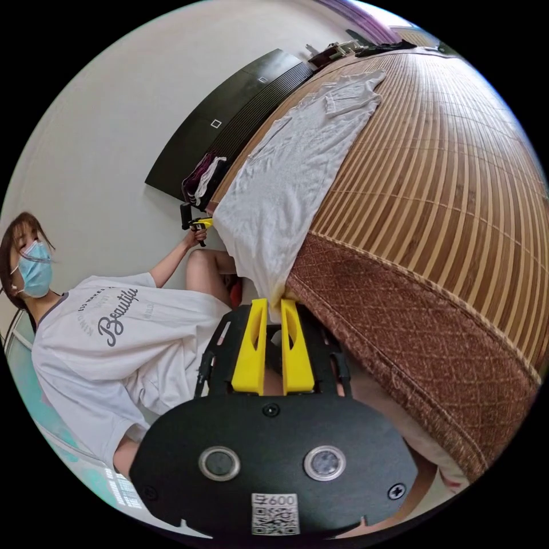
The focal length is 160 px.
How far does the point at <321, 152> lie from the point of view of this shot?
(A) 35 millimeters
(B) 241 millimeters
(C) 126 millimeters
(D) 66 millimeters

(B)

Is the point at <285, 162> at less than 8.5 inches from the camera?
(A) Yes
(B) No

(B)

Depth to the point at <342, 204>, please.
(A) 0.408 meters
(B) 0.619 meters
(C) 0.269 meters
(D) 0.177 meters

(D)

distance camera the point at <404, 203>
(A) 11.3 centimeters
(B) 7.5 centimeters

(A)

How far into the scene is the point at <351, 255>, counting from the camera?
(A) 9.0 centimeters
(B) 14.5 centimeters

(B)

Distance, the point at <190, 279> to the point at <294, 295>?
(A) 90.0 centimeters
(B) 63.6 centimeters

(B)

